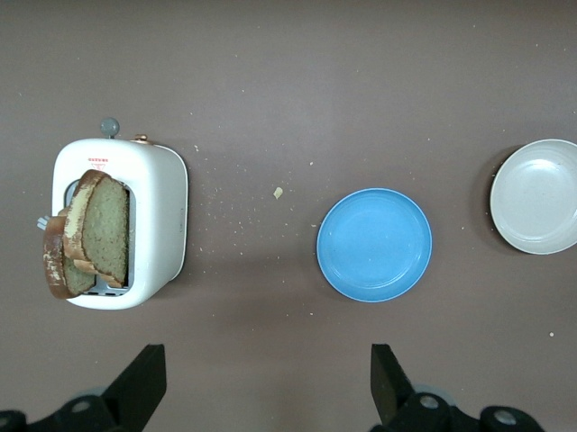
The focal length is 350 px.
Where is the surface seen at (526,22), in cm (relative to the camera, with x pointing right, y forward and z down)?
(39.1, 57.8, -33.0)

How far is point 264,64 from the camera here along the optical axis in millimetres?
575

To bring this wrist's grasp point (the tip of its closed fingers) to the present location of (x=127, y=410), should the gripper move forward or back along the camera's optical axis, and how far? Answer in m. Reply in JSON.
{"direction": "back", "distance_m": 0.048}

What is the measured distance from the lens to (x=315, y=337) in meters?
0.64

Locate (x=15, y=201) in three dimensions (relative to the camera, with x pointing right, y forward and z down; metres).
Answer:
(-0.470, 0.590, -0.032)

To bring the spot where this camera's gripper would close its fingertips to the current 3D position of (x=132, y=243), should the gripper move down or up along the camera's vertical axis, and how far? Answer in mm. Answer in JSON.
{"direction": "up", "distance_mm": 32}

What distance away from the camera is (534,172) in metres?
0.60

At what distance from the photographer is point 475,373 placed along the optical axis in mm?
658

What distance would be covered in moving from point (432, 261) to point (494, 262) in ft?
0.38

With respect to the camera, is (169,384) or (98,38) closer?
(98,38)

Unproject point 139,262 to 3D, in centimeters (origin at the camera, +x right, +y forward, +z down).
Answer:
(-19.6, 44.8, 5.5)

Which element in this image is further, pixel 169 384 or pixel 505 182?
pixel 169 384

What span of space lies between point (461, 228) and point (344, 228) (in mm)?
210

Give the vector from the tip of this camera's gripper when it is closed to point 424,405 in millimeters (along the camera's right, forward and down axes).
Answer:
(49, -63, -8)

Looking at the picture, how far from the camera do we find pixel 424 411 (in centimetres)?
9.9

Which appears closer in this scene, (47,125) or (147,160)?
(147,160)

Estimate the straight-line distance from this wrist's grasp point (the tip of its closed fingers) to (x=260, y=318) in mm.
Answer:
483

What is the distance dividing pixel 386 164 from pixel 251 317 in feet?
1.18

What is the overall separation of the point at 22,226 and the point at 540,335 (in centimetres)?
95.6

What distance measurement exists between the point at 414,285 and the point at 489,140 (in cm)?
28.5

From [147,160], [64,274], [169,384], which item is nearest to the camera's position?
[64,274]

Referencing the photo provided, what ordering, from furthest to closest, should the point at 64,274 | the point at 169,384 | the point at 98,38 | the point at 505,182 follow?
the point at 169,384 > the point at 505,182 > the point at 98,38 > the point at 64,274

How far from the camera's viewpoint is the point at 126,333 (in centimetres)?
62.6

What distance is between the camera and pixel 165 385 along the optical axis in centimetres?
15.1

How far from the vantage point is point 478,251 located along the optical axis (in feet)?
2.06

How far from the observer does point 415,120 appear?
0.59 m

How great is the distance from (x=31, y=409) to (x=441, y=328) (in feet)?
2.53
